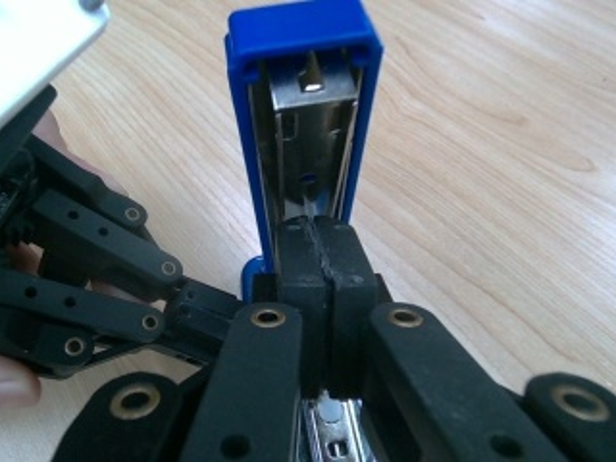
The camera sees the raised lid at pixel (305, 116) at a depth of 72 millimeters.
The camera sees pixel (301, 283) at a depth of 78 millimeters.
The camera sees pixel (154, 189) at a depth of 214 millimeters.
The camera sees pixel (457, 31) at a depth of 281 millimeters.
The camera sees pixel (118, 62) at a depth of 264 millimeters.
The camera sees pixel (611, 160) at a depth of 228 millimeters.
